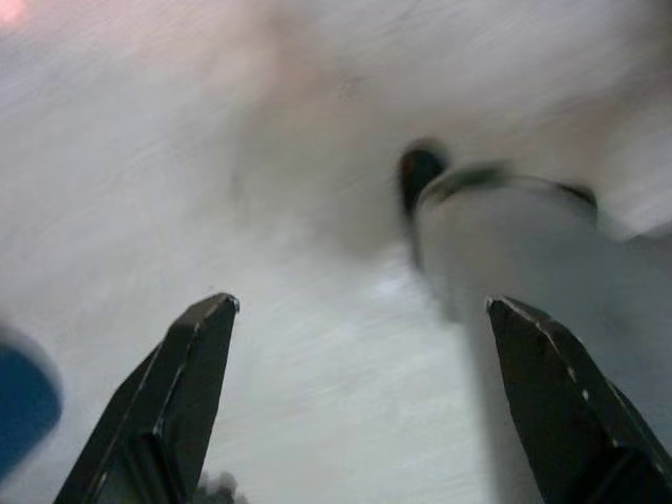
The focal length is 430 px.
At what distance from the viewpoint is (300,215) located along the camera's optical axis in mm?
637

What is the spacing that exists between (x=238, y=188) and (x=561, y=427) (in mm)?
611

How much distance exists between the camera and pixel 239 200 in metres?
0.65

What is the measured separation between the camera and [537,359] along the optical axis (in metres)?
0.09

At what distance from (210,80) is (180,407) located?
63.2 centimetres

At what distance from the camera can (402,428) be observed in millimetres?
662

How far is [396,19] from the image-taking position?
56.5 cm

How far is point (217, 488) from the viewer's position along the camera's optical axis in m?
0.75

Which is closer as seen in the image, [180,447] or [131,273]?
[180,447]

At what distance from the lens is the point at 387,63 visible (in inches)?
22.59

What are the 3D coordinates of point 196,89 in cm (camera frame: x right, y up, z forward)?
(-20.5, 23.3, 62.3)

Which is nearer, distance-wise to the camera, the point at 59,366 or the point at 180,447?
the point at 180,447

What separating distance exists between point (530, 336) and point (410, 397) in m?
0.60

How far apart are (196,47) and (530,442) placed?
2.189 ft

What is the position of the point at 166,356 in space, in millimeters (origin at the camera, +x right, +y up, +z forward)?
(-31, -19, 78)

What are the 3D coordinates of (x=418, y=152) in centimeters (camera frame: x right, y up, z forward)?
(11.0, 13.1, 58.2)

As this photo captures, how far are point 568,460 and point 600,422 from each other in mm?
11

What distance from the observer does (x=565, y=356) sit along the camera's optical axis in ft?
0.26

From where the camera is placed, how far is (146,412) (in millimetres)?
68

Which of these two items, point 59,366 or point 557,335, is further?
point 59,366

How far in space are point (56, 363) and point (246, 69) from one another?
612 millimetres
